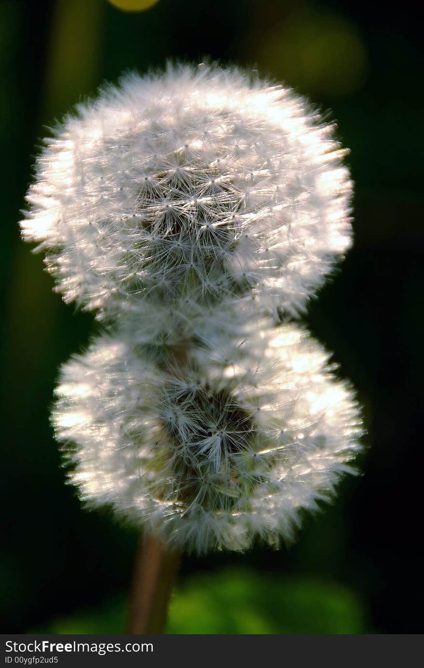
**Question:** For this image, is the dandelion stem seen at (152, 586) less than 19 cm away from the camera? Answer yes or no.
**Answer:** Yes

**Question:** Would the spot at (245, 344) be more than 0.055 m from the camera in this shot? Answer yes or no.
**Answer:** Yes

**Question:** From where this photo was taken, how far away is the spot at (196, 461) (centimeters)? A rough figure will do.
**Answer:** 12 cm

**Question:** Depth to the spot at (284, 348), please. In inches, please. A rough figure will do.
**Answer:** 5 in

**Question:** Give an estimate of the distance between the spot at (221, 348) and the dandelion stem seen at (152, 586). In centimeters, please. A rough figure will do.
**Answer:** 3 cm

